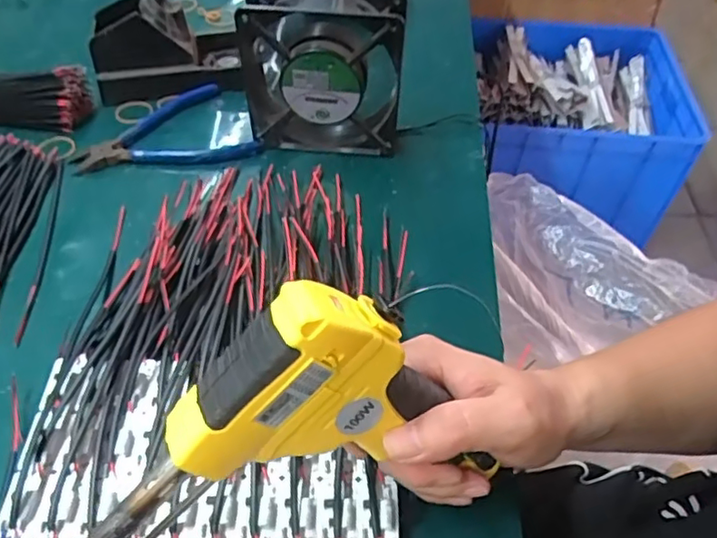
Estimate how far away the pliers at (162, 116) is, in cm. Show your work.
Edge pixels: (75, 163), (262, 145)
Real size across the line of sight: about 16.2 cm
Apparent size = sqrt((262 - 75)^2 + (163 - 145)^2) = 188 px
Focal length: about 600 px
Depth = focal length * real size / apparent size = 600 * 16.2 / 188 = 51.7 cm
